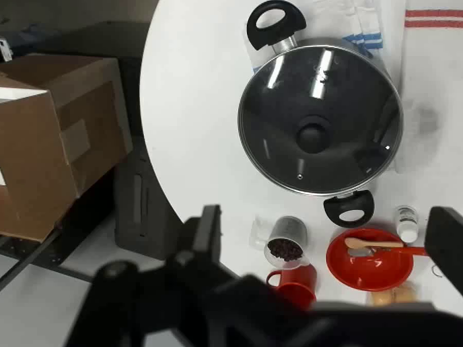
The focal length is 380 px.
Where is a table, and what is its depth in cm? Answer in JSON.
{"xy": [194, 119], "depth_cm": 75.2}
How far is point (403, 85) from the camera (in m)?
0.617
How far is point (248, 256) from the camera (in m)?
0.904
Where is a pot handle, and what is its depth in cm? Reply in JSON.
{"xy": [291, 23], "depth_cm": 50.3}
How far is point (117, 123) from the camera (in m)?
0.944
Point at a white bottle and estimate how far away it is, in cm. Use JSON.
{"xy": [407, 223], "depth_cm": 69.5}
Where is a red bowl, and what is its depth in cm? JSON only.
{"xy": [369, 270], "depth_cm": 80.9}
